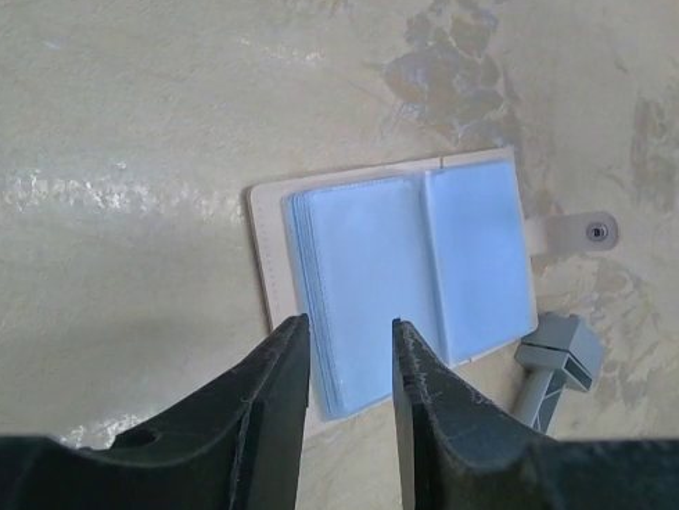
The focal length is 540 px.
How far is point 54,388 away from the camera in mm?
176

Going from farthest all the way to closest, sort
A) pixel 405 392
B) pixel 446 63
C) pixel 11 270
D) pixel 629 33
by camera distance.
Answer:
pixel 629 33, pixel 446 63, pixel 11 270, pixel 405 392

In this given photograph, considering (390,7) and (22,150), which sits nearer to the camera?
(22,150)

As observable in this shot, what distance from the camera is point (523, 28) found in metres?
0.298

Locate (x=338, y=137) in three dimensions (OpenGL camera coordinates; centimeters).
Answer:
(0.0, 5.0, -23.2)

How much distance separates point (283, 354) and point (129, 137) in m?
0.111

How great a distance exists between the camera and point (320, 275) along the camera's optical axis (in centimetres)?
22.2

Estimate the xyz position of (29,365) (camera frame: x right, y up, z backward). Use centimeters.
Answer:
(-9.4, -3.4, -17.2)

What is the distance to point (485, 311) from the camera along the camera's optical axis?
27.1 cm

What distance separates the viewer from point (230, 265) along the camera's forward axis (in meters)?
0.207

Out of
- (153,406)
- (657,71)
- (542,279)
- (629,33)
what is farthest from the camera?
(657,71)

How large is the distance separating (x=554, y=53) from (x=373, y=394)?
23.1 centimetres

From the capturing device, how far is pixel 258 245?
0.212m

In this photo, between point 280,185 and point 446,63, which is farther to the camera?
point 446,63

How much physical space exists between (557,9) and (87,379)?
0.318 meters

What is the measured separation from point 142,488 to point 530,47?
31.8 cm

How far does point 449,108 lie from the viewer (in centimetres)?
26.8

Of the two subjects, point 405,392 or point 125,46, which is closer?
point 405,392

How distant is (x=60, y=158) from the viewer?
0.574 feet

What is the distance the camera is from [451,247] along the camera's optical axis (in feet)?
0.849

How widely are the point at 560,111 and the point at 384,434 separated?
21.7 centimetres

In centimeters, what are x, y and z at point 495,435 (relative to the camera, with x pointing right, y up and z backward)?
(2.1, -2.4, -7.2)

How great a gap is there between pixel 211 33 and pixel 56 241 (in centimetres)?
9.1
